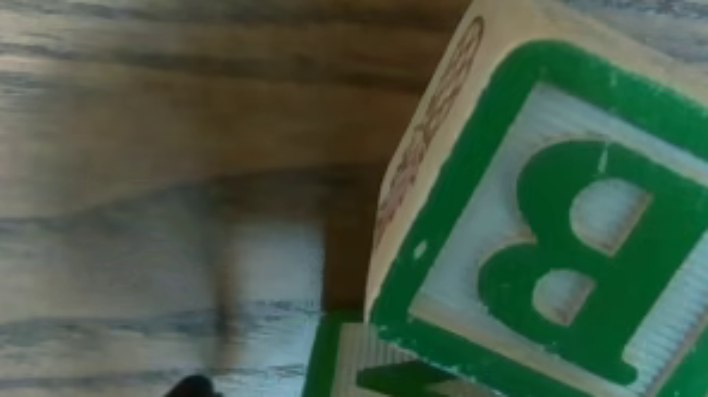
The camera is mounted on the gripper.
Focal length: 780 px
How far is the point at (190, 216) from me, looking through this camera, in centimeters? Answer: 9.9 centimeters.
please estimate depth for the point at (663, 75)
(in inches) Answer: The camera is 2.5 inches from the point at (663, 75).
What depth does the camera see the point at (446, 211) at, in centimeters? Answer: I'd estimate 6.2 centimeters.
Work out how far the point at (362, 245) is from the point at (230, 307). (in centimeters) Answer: Looks like 2.0 centimeters.
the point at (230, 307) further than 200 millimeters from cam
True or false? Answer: false
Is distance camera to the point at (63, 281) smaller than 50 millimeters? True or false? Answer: false
